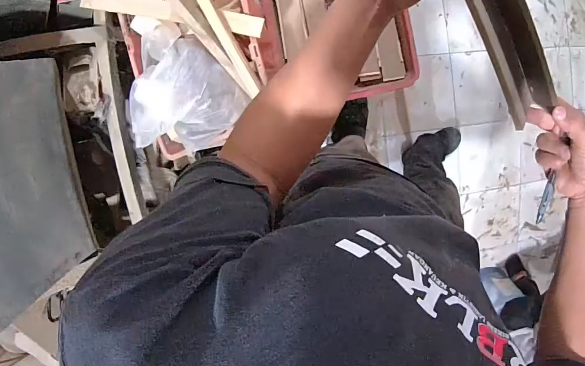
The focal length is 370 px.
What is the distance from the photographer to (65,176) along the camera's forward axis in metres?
0.68

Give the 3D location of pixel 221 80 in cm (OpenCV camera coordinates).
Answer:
(-15.8, -21.9, 76.2)

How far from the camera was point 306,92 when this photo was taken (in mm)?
358

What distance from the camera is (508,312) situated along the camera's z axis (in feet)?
4.09

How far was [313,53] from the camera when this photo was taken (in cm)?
34.5

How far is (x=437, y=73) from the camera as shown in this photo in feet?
4.25

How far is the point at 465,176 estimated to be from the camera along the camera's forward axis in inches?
55.41

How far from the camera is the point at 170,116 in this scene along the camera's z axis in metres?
0.75

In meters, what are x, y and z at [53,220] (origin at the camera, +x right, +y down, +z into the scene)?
(-0.489, 0.087, 0.621)

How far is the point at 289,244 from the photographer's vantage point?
233mm

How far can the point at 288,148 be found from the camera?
1.222 feet
